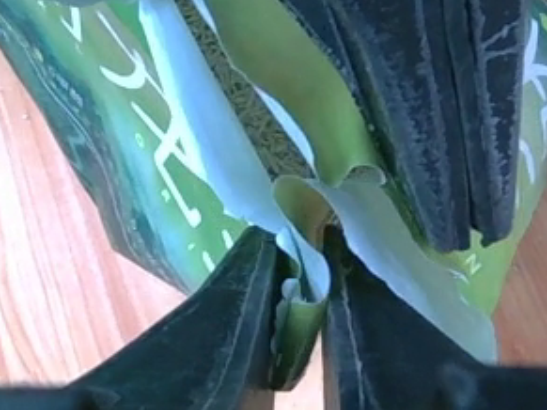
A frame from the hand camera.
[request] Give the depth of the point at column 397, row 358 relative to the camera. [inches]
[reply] ~3.4 in
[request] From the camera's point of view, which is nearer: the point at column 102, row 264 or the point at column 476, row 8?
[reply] the point at column 476, row 8
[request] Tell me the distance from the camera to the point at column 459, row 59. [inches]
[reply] ~3.4 in
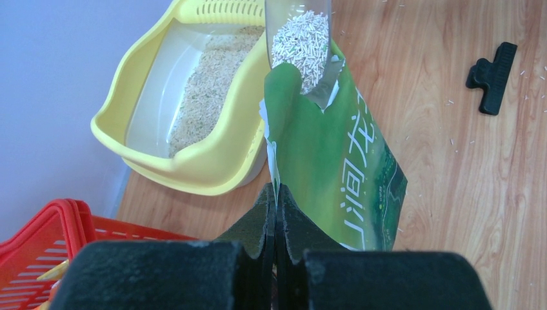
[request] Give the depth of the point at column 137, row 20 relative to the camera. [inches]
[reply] ~22.9 in
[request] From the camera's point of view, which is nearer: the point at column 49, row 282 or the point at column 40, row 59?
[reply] the point at column 49, row 282
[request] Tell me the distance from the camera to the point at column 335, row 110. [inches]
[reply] ~8.3 in
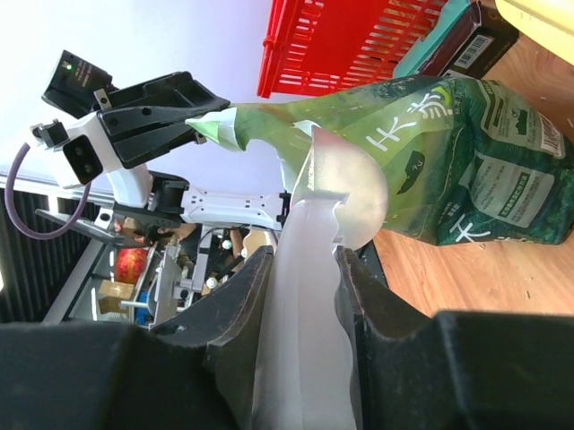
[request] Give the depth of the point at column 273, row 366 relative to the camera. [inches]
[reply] ~3.8 in
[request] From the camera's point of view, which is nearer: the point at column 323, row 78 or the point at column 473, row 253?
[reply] the point at column 473, row 253
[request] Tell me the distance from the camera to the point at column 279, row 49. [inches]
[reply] ~21.8 in
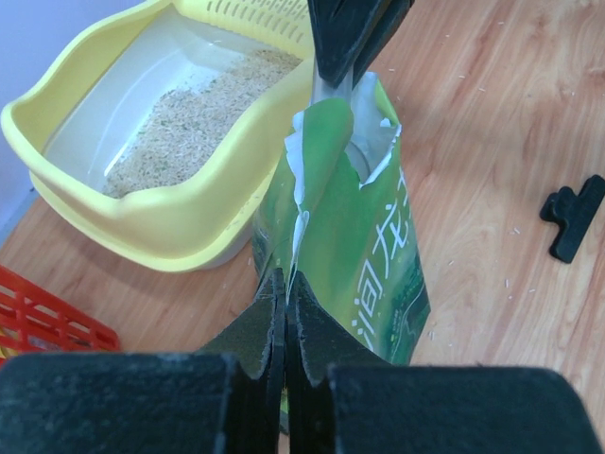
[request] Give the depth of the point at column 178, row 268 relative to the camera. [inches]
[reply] ~14.6 in
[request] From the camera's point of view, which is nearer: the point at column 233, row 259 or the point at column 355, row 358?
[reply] the point at column 355, row 358
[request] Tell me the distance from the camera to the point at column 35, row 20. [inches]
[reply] ~19.4 in
